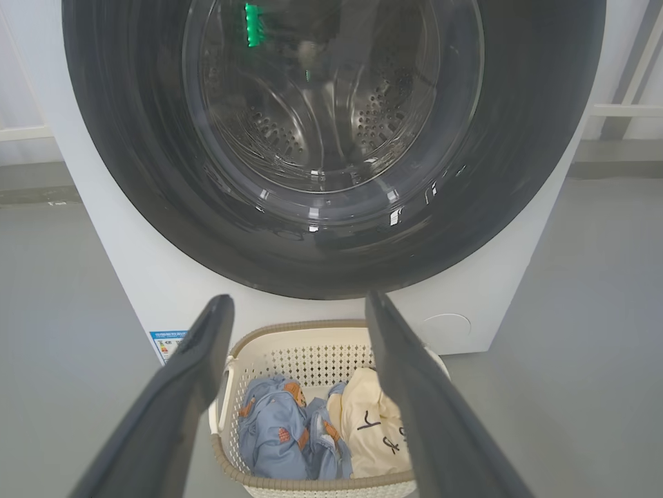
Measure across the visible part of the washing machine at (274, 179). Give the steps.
True size ≈ 57.3 cm
Opposite edges: (74, 179), (563, 179)
Size in pixels = 563 − 74 = 489 px
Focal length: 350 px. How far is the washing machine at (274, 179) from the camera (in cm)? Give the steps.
Depth = focal length × true size ÷ size in pixels = 350 × 57.3 ÷ 489 = 41.0 cm
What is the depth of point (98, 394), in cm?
57.4
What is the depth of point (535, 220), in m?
0.44
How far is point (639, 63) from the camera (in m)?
1.12
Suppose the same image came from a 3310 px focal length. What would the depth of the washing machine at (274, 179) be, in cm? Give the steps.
Depth = focal length × true size ÷ size in pixels = 3310 × 57.3 ÷ 489 = 387.9 cm
